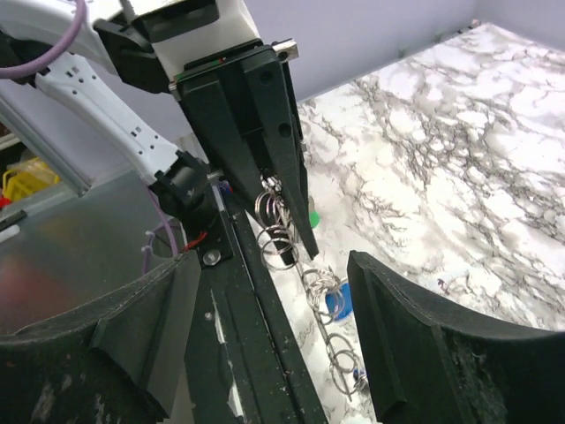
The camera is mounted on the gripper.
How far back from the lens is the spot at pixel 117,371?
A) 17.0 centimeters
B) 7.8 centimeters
B)
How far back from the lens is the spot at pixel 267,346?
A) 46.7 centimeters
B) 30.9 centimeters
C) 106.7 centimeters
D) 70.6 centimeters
A)
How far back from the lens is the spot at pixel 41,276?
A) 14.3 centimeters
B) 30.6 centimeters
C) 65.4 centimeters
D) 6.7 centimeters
C)
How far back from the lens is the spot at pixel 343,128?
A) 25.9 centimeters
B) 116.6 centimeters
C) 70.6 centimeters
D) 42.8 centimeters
C)
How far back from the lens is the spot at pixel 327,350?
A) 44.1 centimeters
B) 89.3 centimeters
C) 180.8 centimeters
A)
